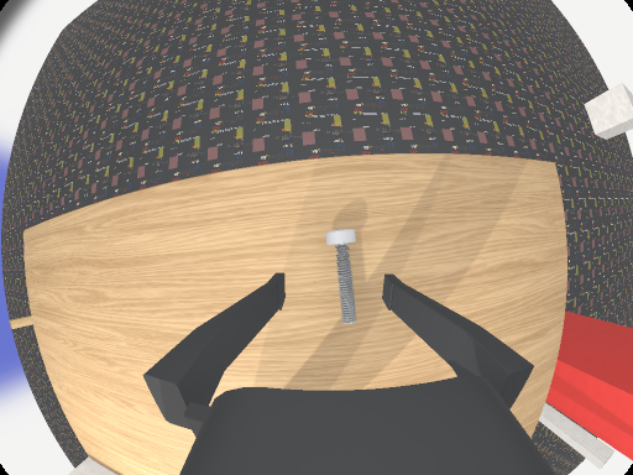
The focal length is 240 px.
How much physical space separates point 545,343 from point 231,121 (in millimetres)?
1521

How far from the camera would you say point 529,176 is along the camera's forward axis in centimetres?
32.7

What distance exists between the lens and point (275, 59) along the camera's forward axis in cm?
115.8

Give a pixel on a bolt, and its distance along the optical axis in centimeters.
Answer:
(344, 271), 30.6 centimeters

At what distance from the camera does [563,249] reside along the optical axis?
0.320 m

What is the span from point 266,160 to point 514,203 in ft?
3.469

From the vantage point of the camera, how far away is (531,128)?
3.625ft

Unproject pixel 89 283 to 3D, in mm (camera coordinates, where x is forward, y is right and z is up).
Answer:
(342, -475, -97)

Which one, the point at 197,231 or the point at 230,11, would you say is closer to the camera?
the point at 197,231

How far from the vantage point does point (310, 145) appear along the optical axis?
1.133 metres

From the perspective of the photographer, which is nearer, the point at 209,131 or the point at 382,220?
the point at 382,220

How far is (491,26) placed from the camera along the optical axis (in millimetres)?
1140

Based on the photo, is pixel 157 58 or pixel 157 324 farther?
pixel 157 58

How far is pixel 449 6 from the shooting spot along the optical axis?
1.153 m

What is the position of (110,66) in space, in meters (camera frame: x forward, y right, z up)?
(1.214, -1.864, 1.550)

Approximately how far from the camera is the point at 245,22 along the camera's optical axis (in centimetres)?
117.9

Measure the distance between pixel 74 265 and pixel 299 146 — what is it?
1045 mm

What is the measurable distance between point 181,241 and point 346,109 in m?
1.107
